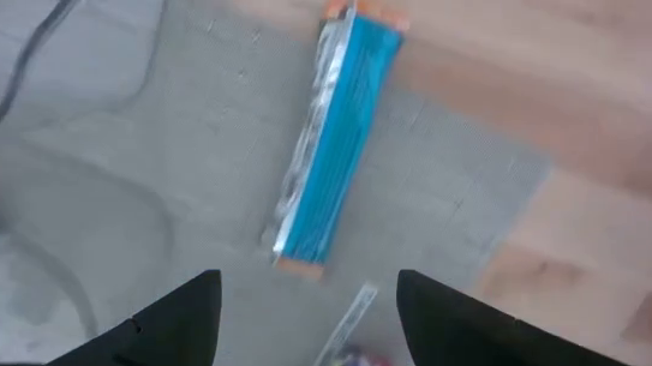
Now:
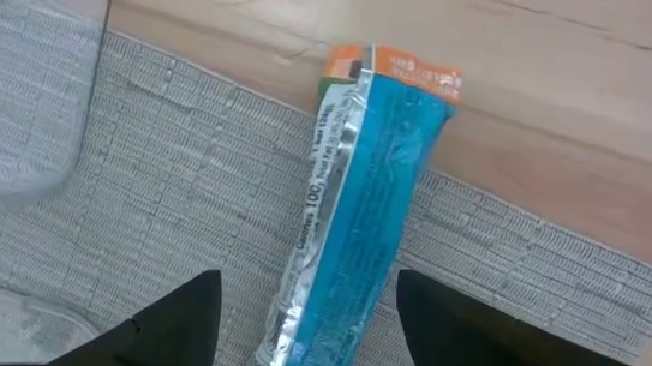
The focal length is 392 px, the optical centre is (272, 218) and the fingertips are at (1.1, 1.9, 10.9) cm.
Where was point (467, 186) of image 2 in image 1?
[414, 94]
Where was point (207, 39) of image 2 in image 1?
out of view
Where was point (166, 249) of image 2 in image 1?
[210, 143]
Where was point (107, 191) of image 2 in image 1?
[170, 100]
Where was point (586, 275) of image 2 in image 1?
[487, 160]
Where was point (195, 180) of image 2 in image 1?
[232, 92]
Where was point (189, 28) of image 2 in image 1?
out of view
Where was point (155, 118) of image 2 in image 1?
[205, 48]
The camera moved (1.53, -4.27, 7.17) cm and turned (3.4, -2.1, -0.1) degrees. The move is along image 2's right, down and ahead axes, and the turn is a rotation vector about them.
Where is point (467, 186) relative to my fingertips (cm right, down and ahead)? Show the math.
Match in image 1: (414, 94)
Lens distortion: small
With the camera's turn undone = (414, 94) rotated by (-3.4, 2.1, 0.1) degrees = (428, 118)
Disparity in y = 118 - 186 = -68 px
Pixels from centre = 118 - 218 = -100 px
Depth = (focal length × move down - pixels from centre × move ahead) / disparity = (392 × (-4.27) - (-100) × 7.17) / (-68) = (-1673.84 - (-717)) / (-68) = -956.84 / (-68) = 14.1 cm
Right of the camera = (x - centre x) × depth / focal length = (467 - 272) × 14.1 / 392 = 7.0 cm
Down from the camera = (y - centre y) × depth / focal length = (186 - 218) × 14.1 / 392 = -1.2 cm
Offset = (right, down, depth) - fingertips = (7.0, -1.2, 14.1) - (1.1, 1.9, 10.9) = (5.9, -3.1, 3.2) cm
Would closing now pinch that exact spot? no
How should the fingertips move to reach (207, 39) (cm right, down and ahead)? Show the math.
Match in image 1: out of view, so can't triangulate
Estimated depth ≈ 13.7 cm
Right of the camera = (x - centre x) × depth / focal length = (207 - 272) × 13.7 / 392 = -2.3 cm
Down from the camera = (y - centre y) × depth / focal length = (39 - 218) × 13.7 / 392 = -6.3 cm
Offset = (right, down, depth) - fingertips = (-2.3, -6.3, 13.7) - (1.1, 1.9, 10.9) = (-3.4, -8.2, 2.8) cm
Would closing now pinch that exact spot? no
